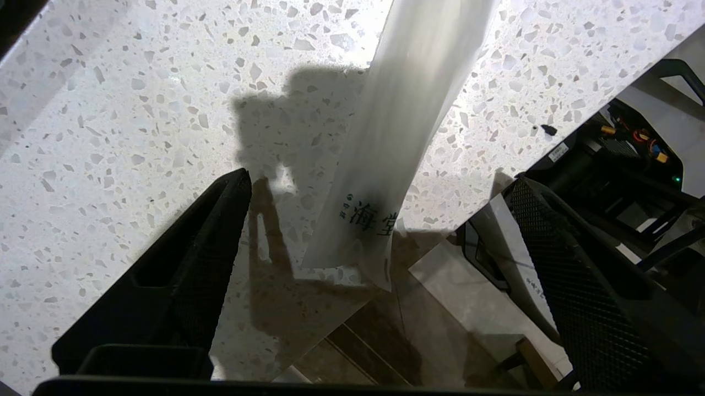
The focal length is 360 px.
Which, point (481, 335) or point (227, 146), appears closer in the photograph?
point (227, 146)

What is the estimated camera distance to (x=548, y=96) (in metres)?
0.131

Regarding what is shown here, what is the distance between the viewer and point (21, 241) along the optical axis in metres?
0.149

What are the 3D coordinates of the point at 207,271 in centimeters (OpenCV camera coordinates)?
(-4.1, 1.9, 10.3)

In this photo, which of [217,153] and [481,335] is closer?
[217,153]

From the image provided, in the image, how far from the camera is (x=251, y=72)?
0.427 ft

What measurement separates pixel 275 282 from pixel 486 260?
0.918 m

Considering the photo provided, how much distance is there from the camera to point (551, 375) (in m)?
1.190

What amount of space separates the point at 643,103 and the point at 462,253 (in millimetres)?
600

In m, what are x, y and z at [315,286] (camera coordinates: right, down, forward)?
(-0.016, 0.035, 0.153)

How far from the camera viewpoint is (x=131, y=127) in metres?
0.136

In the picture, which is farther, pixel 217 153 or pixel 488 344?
pixel 488 344

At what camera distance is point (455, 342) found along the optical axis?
3.985 feet

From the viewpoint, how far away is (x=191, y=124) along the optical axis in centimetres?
13.5

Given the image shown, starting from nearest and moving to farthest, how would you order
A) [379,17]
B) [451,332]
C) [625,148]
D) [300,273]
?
[379,17], [300,273], [625,148], [451,332]

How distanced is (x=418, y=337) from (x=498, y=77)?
1.190 meters

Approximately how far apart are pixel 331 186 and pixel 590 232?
0.086 m

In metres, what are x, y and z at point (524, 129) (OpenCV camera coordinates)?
(0.064, -0.028, 0.134)

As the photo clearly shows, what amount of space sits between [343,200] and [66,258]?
122 mm

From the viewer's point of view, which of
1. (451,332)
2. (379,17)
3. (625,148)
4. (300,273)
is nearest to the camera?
(379,17)

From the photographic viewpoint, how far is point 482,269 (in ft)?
3.333

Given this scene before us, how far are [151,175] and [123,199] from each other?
0.016 m

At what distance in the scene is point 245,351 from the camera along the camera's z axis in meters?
0.162
